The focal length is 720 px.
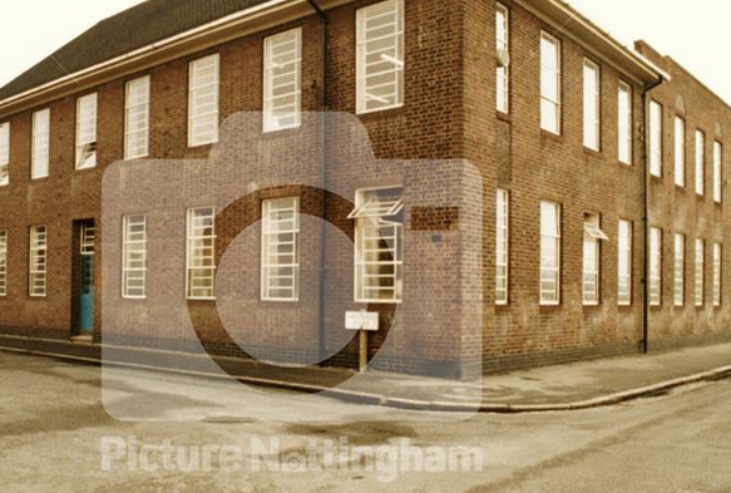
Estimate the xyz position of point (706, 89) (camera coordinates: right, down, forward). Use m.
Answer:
(12.61, -5.77, 28.77)

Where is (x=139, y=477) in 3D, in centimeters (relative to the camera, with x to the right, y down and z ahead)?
(-211, 216, 641)

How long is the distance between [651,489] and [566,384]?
7.20 m

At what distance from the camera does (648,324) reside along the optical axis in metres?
22.1

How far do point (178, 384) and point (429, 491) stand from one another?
322 inches

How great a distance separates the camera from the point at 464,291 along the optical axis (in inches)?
547

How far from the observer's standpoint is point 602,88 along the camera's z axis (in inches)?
802

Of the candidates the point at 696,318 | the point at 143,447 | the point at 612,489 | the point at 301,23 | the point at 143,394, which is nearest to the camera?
the point at 612,489

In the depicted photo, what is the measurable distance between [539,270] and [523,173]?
225cm

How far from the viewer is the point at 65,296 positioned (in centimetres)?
2240

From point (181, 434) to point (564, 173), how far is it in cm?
1261

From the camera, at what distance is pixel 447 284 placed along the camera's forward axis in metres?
14.0

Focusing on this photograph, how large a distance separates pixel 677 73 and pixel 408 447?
2185cm

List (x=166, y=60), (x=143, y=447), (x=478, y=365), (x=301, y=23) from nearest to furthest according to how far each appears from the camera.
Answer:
(x=143, y=447)
(x=478, y=365)
(x=301, y=23)
(x=166, y=60)

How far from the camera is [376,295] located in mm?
15130

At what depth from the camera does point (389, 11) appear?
15736 mm

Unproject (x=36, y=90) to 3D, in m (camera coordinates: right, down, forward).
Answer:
(-11.10, -5.25, 23.68)

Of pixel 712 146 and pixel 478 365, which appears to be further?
pixel 712 146

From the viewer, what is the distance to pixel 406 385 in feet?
41.6

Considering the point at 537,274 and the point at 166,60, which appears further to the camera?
the point at 166,60

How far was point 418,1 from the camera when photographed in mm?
15230

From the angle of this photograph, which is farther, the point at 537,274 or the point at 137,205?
the point at 137,205

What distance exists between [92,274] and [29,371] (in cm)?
763
